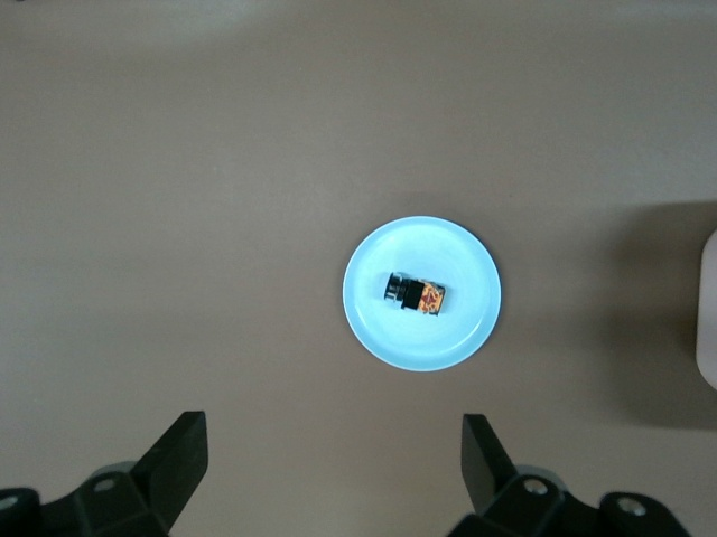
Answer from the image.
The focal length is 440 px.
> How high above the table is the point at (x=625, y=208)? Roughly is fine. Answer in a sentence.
Relative to the table, the height of the point at (x=625, y=208) is 0 mm.
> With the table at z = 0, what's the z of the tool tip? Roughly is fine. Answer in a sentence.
The tool tip's height over the table is 377 mm.
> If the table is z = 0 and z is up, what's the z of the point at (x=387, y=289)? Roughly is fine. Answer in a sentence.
Relative to the table, the height of the point at (x=387, y=289) is 34 mm.
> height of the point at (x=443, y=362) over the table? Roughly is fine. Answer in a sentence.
The point at (x=443, y=362) is 15 mm above the table.
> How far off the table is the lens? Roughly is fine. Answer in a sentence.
The camera is 529 mm above the table.
